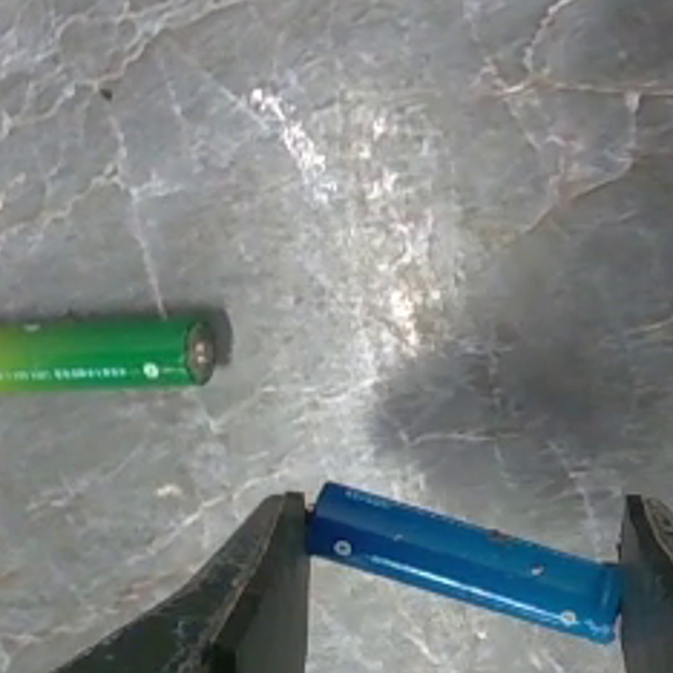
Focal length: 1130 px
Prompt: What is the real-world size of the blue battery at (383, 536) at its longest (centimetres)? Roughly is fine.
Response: roughly 4 cm

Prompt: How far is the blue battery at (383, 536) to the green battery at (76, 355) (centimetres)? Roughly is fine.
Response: roughly 6 cm

